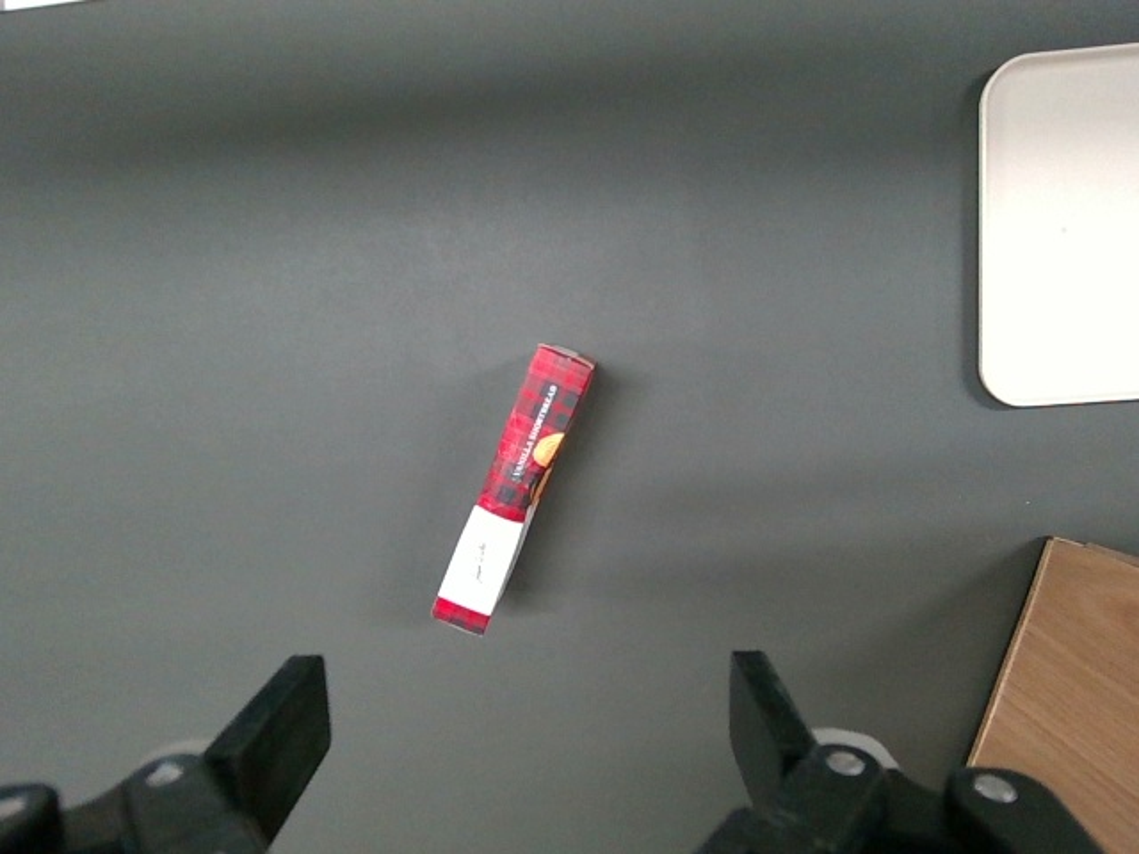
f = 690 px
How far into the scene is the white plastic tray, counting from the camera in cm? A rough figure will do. 52 cm
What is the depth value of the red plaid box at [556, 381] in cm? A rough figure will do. 49 cm
